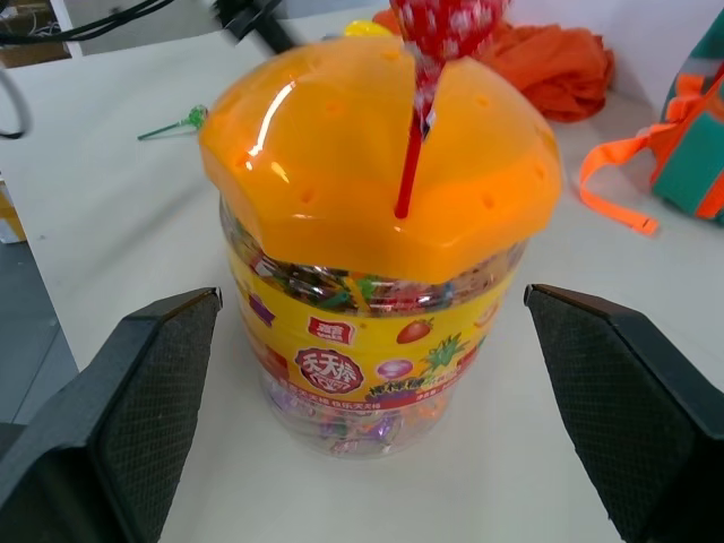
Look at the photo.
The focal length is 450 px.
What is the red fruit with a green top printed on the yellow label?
A strawberry
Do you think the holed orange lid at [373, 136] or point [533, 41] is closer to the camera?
the holed orange lid at [373, 136]
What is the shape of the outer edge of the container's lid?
The lid's edge is angular, like a polygon with rounded corners.
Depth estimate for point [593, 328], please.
0.077 m
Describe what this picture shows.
A clear plastic jar of wrapped candy with an orange lid and a yellow fruit-decorated label stands on a white table between two dark gripper fingers, with a red lollipop-like item on a stick above it.
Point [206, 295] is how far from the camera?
0.094 m
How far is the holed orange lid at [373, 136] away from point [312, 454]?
0.212 m
